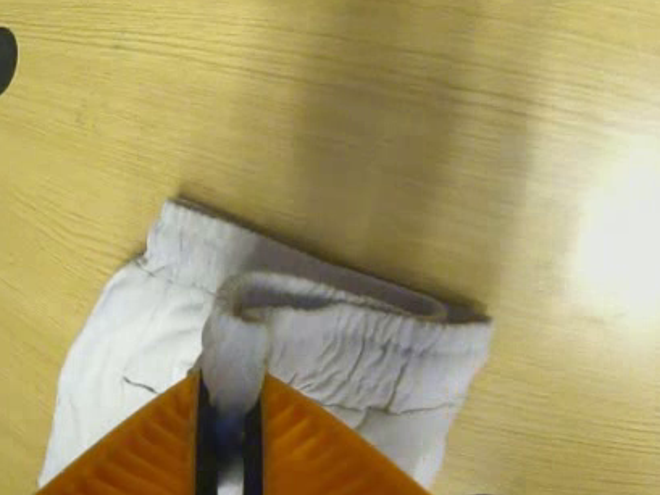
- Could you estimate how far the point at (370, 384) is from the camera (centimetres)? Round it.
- The estimated depth of the point at (370, 384) from the camera is 22 cm.
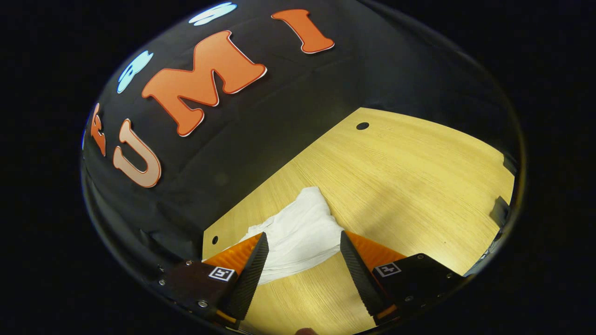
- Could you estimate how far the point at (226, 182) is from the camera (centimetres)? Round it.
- The estimated depth of the point at (226, 182) from the camera is 54 cm.
